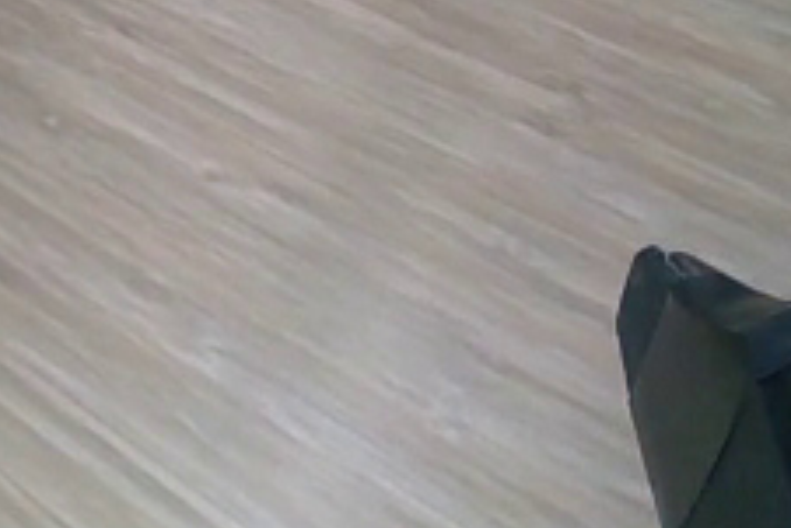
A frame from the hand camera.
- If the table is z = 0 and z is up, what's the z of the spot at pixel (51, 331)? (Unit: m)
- It's 0.000 meters up.
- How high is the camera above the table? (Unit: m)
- The camera is at 0.352 meters.
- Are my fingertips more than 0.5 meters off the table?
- no
